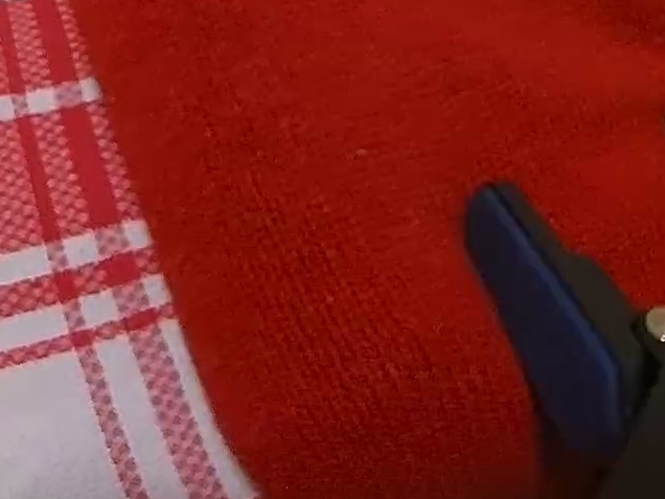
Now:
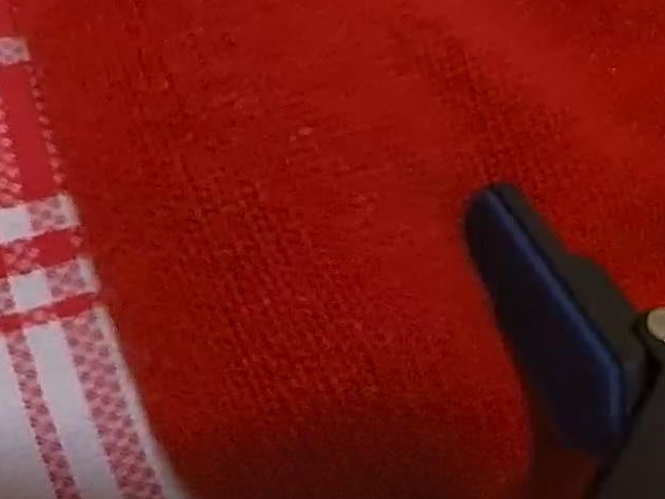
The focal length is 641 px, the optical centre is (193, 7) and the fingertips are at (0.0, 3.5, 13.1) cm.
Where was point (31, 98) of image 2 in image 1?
[94, 136]
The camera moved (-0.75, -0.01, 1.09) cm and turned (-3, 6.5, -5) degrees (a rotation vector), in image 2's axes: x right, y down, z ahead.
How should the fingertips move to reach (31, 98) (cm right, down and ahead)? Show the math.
In image 1: (94, 136)
Lens distortion: small
With the camera's turn undone = (94, 136) rotated by (3, -6.5, 5) degrees = (9, 92)
Shift in x = 9 - 31 = -22 px
Pixels from centre = 9 - 193 = -184 px
Depth = (focal length * move right - pixels from centre * move ahead) / shift = (641 * (-0.75) - (-184) * 1.09) / (-22) = (-480.75 - (-200.56)) / (-22) = -280.19 / (-22) = 12.7 cm
Right of the camera = (x - centre x) * depth / focal length = (31 - 193) * 12.7 / 641 = -3.2 cm
Down from the camera = (y - centre y) * depth / focal length = (98 - 7) * 12.7 / 641 = 1.8 cm
From the fingertips = (right, down, depth) - fingertips = (-3.2, 1.8, 12.7) - (0.0, 3.5, 13.1) = (-3.2, -1.7, -0.4) cm
Would the fingertips close on that exact spot? maybe
